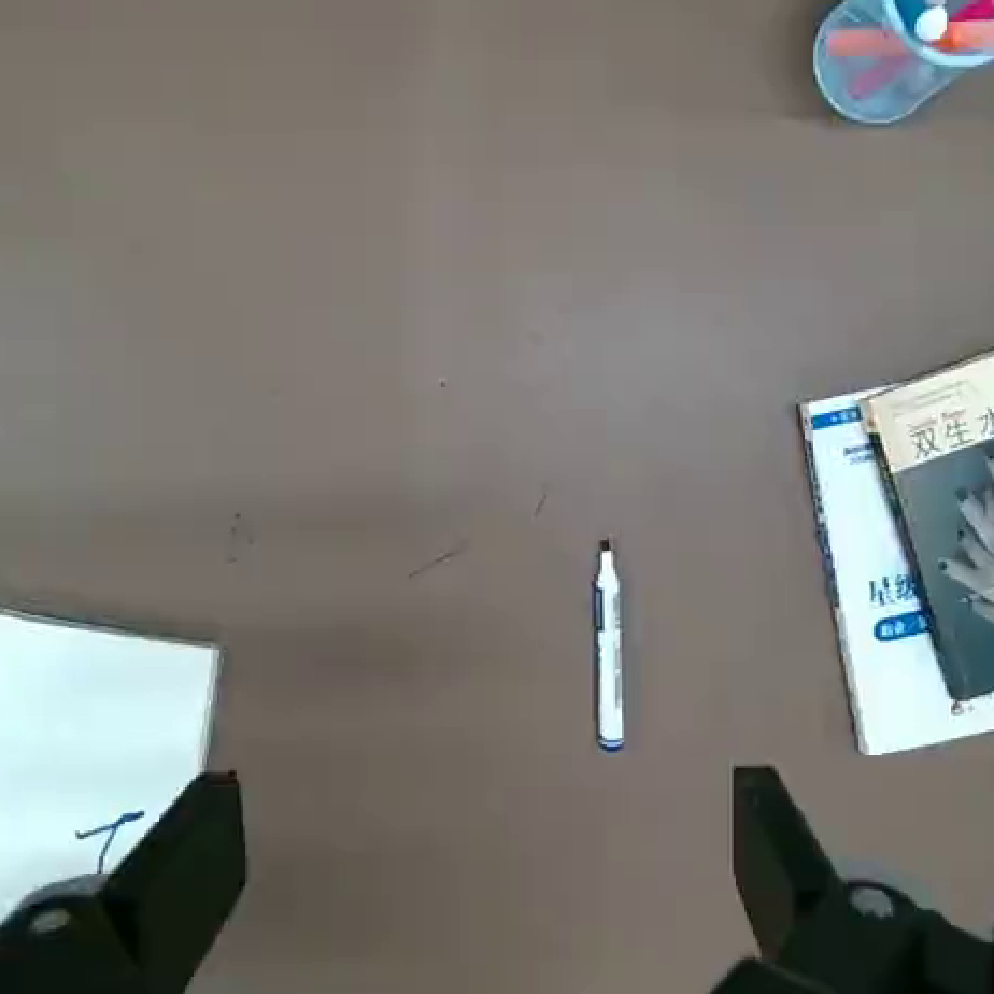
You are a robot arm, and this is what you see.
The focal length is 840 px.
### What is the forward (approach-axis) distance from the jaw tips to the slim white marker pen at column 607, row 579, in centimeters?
37.9

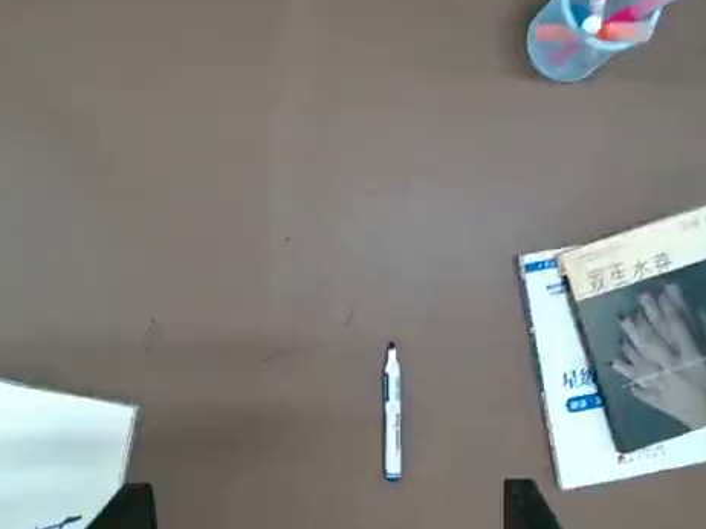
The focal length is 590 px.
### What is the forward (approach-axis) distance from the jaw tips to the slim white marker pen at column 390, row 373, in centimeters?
42.3

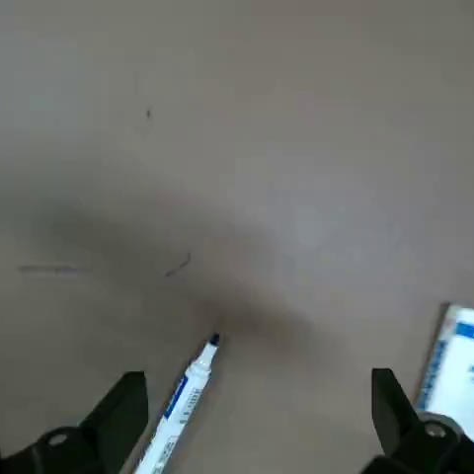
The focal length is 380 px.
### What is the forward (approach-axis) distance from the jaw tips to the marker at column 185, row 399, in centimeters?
7.0

